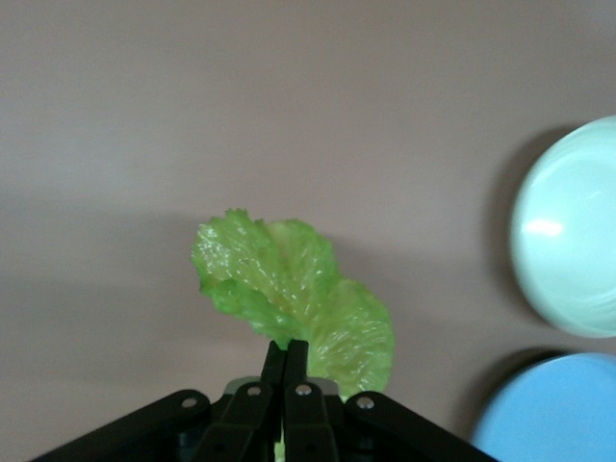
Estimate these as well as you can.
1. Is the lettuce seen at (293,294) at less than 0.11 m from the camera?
No
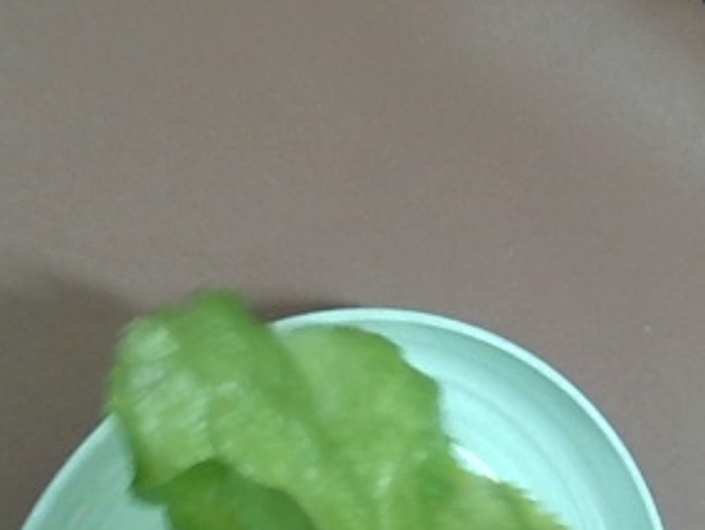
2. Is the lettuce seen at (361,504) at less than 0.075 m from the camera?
No
